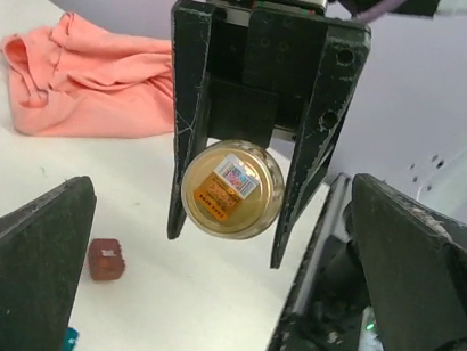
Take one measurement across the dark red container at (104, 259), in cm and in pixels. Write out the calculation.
True span ≈ 3.9 cm
Edge pixels: (106, 238), (106, 280)
Span in pixels = 280 - 238 = 42 px
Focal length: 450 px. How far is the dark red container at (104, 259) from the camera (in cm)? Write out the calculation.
Depth = focal length × true span / span in pixels = 450 × 3.9 / 42 = 41.8 cm
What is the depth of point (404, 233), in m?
0.104
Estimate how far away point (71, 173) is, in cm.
51.4
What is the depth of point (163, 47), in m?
0.726
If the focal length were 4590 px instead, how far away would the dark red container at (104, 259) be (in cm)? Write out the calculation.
Depth = focal length × true span / span in pixels = 4590 × 3.9 / 42 = 426.2 cm
